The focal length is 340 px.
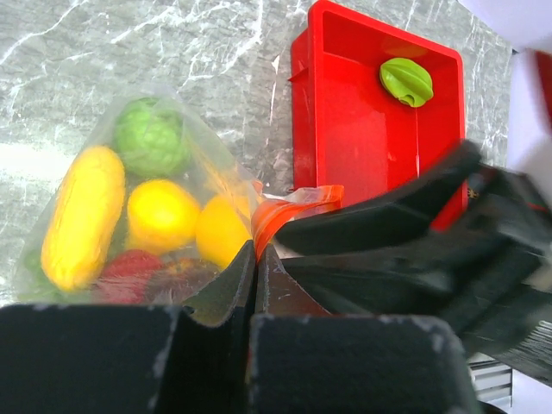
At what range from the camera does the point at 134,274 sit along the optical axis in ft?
0.936

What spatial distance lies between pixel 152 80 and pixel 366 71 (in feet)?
1.063

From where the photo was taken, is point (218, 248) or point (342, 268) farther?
point (218, 248)

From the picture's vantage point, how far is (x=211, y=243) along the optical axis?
0.283m

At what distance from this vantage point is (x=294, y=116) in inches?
17.62

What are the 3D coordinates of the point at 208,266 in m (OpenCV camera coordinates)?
(-0.058, 0.050, 0.293)

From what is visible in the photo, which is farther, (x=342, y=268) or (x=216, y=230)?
(x=216, y=230)

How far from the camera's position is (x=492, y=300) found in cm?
12.3

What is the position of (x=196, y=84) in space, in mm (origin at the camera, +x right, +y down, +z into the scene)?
(-91, -144, 389)

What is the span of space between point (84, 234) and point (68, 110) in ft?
0.481

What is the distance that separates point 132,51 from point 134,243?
0.209 m

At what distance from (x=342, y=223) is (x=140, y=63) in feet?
0.976

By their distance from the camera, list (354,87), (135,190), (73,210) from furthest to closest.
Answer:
(354,87)
(135,190)
(73,210)

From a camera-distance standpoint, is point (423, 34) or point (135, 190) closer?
point (135, 190)

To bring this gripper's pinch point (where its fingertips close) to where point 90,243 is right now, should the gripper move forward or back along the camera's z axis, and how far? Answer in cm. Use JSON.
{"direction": "forward", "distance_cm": 10.5}

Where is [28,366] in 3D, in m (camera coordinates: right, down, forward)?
(-0.022, 0.014, 0.030)

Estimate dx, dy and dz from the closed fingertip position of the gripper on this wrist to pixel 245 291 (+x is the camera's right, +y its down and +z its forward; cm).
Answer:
(-0.2, 0.4, -5.9)

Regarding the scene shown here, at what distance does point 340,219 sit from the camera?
0.189 m

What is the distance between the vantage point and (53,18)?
0.319 metres

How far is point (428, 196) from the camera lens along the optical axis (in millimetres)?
171

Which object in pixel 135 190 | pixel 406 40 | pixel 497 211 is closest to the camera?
pixel 497 211

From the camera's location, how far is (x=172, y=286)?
0.294m

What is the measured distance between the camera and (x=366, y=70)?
52.0cm

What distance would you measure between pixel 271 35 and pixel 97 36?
0.689ft

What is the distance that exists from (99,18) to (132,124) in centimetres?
13.2

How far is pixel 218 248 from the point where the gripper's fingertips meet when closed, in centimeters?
13.6

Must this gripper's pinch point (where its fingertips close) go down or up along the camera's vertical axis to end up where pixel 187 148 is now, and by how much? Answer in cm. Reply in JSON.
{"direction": "up", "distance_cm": 7.8}
